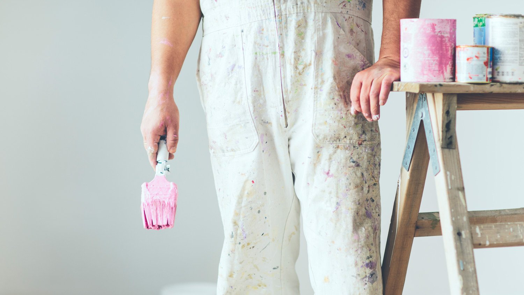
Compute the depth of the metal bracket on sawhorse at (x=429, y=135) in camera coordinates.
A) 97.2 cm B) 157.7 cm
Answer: B)
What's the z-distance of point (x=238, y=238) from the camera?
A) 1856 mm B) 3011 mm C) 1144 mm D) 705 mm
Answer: A)
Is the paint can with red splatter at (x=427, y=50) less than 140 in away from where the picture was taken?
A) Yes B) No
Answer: A)
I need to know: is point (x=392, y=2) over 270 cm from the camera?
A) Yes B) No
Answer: B)
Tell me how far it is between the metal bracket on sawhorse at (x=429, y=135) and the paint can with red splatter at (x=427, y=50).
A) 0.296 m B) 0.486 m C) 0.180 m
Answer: C)
